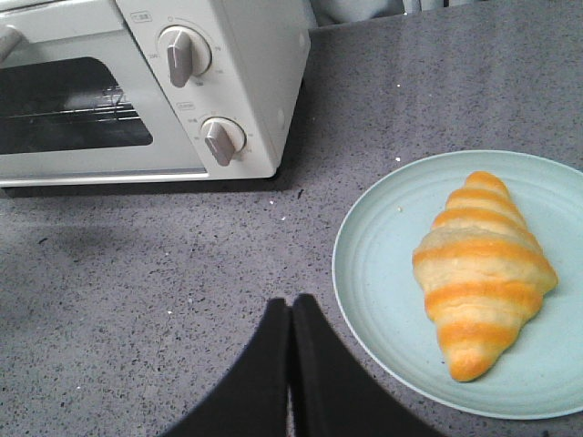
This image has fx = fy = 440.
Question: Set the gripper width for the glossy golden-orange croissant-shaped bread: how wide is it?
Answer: 78 millimetres.

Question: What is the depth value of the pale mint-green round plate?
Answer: 258 millimetres.

